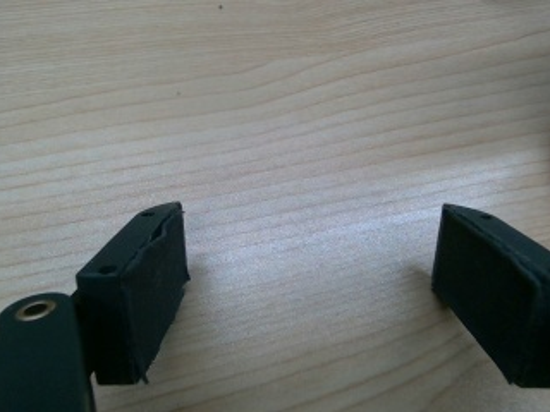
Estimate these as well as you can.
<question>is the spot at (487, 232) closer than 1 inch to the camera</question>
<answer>Nope</answer>
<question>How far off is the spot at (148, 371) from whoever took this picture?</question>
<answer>3.7 inches</answer>
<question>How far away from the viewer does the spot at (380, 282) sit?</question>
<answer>4.1 inches</answer>
